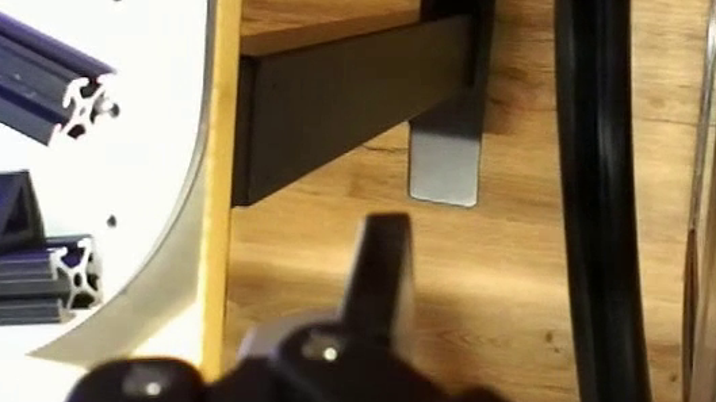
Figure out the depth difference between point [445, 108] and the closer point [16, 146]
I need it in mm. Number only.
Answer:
693
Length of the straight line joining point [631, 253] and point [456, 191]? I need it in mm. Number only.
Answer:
812
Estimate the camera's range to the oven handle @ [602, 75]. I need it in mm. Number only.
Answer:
282
